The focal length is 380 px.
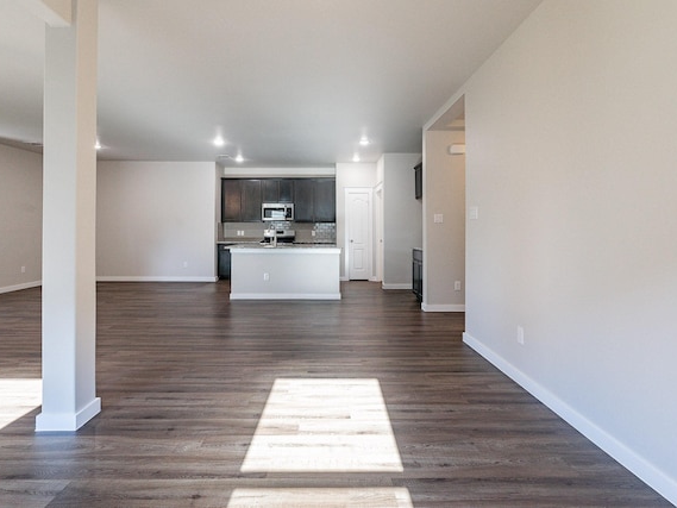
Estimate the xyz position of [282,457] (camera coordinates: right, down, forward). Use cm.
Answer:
(-27, 97, 181)

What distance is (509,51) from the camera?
2928 mm

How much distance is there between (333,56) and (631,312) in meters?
2.81

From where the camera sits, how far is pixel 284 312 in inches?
208

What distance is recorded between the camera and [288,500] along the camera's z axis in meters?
1.52

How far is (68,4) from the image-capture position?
1971 mm

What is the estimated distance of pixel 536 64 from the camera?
256cm

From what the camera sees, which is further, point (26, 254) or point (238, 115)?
point (26, 254)

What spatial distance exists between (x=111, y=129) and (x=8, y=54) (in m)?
2.50

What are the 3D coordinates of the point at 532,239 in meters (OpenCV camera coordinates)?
(1.30, -0.10, 2.60)

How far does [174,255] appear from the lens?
8461 mm

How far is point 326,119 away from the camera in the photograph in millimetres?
5107

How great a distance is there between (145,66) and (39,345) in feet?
9.18

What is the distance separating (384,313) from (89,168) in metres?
3.90

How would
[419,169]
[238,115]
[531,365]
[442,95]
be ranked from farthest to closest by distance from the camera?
[419,169] > [238,115] > [442,95] > [531,365]

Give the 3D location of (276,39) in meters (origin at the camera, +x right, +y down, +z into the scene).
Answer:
(-0.49, -1.68, 2.99)

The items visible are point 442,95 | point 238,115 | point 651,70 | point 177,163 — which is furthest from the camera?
point 177,163

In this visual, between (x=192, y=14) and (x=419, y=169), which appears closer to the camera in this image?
(x=192, y=14)

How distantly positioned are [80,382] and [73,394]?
66mm

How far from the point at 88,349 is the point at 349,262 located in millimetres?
6818

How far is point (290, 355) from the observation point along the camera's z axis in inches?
133

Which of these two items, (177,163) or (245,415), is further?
(177,163)

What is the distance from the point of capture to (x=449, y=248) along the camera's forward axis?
5.28 meters
